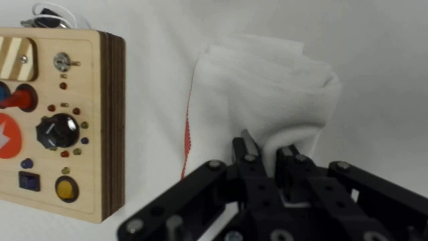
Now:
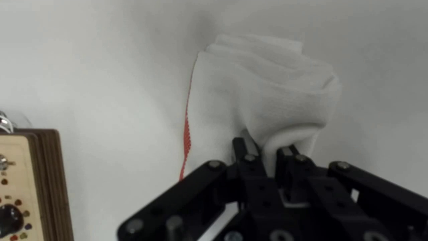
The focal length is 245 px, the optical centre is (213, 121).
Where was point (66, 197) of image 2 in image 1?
[124, 118]
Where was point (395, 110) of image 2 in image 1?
out of view
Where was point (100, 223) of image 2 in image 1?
[160, 151]
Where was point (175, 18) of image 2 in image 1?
out of view
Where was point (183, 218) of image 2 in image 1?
on the gripper
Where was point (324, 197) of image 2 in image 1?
on the gripper
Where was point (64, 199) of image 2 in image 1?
[122, 120]
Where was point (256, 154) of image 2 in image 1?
on the gripper
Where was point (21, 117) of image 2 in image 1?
[85, 19]
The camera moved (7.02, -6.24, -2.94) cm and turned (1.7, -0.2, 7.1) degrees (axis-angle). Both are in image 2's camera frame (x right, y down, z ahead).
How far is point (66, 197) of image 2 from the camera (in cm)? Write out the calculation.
Same point in image 1: (124, 118)
Lens distortion: small
Corrected for the turn = (124, 118) rotated by (-1.7, 0.2, -7.1) degrees = (126, 136)
Disparity in y = 136 - 197 = -61 px
Pixels from centre = 136 - 121 = 15 px
Depth = (focal length * move down - pixels from centre * move ahead) / disparity = (245 * (-6.24) - 15 * (-2.94)) / (-61) = (-1528.8 - (-44.1)) / (-61) = -1484.7 / (-61) = 24.3 cm
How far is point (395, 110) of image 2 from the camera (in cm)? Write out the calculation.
Same point in image 1: out of view, so can't triangulate
Estimated depth: about 16.4 cm
